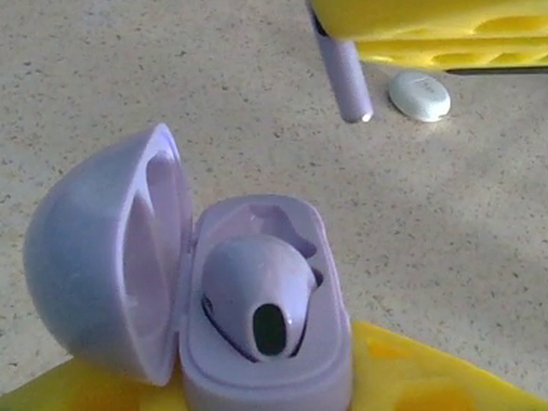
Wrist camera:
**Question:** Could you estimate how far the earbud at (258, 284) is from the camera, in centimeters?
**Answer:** Around 6.2 cm.

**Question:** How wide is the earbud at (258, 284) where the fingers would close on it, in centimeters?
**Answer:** Around 1.3 cm, I'd say.

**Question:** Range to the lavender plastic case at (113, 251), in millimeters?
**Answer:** Somewhere near 57 mm.

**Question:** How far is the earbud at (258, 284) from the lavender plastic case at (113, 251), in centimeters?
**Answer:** My estimate is 1.6 cm.

